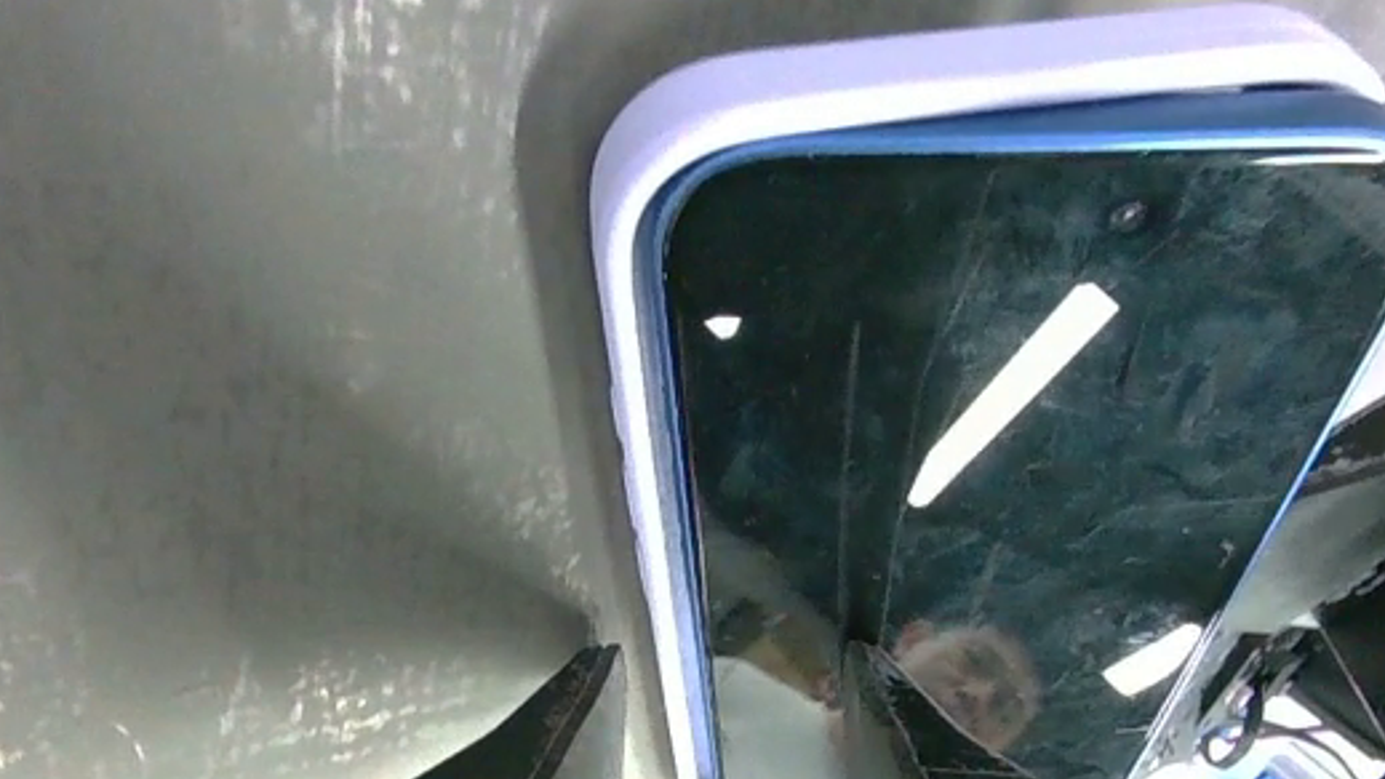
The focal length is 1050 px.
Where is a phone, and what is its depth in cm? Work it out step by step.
Location: (980, 388)
Edge pixels: (627, 479), (1342, 391)
Span in the image = √((1342 - 627)² + (479 - 391)²) = 720 px
Actual span ≈ 8.0 cm
Distance from the camera = focal length · actual span / span in the image = 1050 · 8.0 / 720 = 11.7 cm
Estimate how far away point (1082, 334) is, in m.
0.106
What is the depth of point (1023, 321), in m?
0.104
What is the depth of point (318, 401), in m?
0.096
